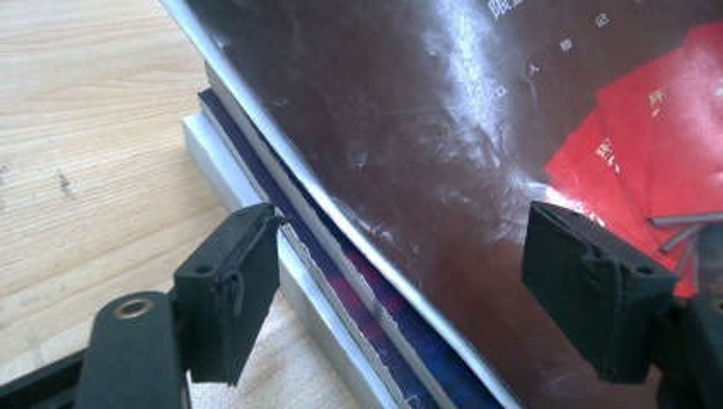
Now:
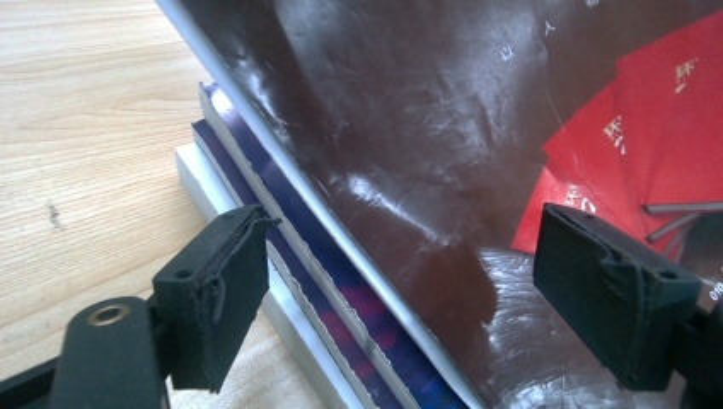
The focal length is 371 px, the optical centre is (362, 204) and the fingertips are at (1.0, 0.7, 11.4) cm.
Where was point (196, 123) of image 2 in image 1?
[203, 93]
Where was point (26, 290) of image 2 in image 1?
[41, 256]
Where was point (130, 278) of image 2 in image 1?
[141, 245]
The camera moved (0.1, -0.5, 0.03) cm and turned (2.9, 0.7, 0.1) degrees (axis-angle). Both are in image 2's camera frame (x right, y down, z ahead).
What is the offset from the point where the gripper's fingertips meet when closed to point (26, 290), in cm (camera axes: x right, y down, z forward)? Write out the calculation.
In image 1: (41, 256)
Lens distortion: small, but the point shifts too little to triangulate reliably
Depth by eye ≈ 13.2 cm
Right of the camera ≈ -12.1 cm
Down from the camera ≈ 3.1 cm
Offset = (right, down, depth) - fingertips = (-12.1, 3.1, 13.2) - (1.0, 0.7, 11.4) = (-13.1, 2.4, 1.8) cm
Would the fingertips close on that exact spot? no
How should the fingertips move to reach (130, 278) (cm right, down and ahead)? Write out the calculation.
In image 1: (141, 245)
Lens distortion: small, but the point shifts too little to triangulate reliably
Depth by eye ≈ 14.2 cm
Right of the camera = (x - centre x) · depth / focal length = (130 - 362) · 14.2 / 371 = -8.9 cm
Down from the camera = (y - centre y) · depth / focal length = (278 - 204) · 14.2 / 371 = 2.8 cm
Offset = (right, down, depth) - fingertips = (-8.9, 2.8, 14.2) - (1.0, 0.7, 11.4) = (-9.9, 2.1, 2.8) cm
Would the fingertips close on that exact spot? no
